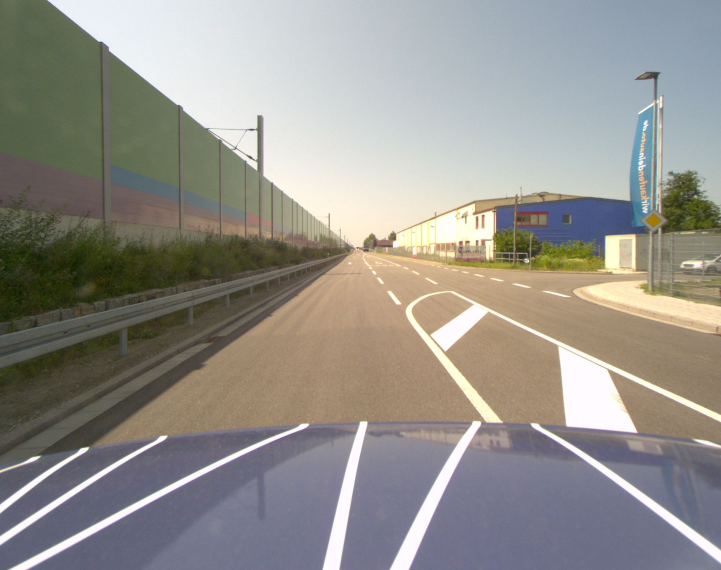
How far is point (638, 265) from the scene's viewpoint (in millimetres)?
25325

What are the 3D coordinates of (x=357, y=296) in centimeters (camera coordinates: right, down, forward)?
(-12, 40, 1218)

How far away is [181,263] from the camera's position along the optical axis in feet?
31.5

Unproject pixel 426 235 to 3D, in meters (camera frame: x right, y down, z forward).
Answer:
(15.71, -11.93, 78.89)

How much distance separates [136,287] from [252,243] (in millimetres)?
10023

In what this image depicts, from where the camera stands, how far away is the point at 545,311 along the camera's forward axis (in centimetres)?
958

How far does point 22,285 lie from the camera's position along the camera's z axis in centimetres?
512

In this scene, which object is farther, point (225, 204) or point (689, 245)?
point (689, 245)

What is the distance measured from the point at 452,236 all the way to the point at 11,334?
56207mm

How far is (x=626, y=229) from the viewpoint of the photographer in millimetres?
37786

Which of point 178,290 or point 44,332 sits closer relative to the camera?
point 44,332

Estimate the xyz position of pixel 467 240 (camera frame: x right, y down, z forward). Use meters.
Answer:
(15.75, -6.57, 48.49)

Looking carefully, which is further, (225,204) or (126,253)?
(225,204)

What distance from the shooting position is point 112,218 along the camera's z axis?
29.4 feet

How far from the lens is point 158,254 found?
33.6ft

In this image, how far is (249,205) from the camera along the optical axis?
20302 millimetres

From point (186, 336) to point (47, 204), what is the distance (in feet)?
13.8

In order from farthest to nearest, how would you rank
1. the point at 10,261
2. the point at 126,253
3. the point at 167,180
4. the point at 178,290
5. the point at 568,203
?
the point at 568,203
the point at 167,180
the point at 178,290
the point at 126,253
the point at 10,261

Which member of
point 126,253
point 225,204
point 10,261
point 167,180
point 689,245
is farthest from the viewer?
point 689,245

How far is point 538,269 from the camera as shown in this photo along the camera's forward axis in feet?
90.3

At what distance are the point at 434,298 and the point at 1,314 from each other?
10116 millimetres

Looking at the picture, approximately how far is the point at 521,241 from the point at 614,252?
357 inches

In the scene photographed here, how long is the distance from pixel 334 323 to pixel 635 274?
27.2 meters
